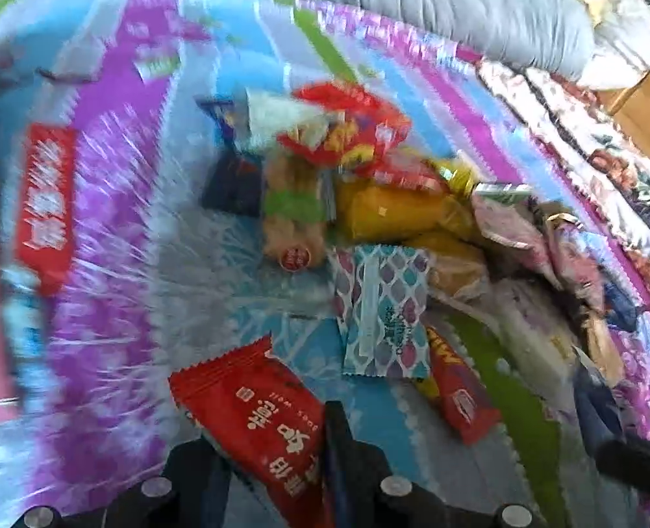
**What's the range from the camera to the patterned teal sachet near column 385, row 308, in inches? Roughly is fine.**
8 inches.

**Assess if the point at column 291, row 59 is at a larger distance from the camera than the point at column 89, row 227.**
Yes.

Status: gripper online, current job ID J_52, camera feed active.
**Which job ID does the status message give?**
J_52

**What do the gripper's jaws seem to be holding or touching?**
A red packet with white writing

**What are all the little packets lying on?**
A colorful striped cloth

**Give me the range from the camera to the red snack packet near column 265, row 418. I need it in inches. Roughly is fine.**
The red snack packet near column 265, row 418 sits about 4 inches away.

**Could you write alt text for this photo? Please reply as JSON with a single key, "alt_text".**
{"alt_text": "A black gripper at a red packet, with a pile of assorted small wrapped packets on a colorful striped cloth."}

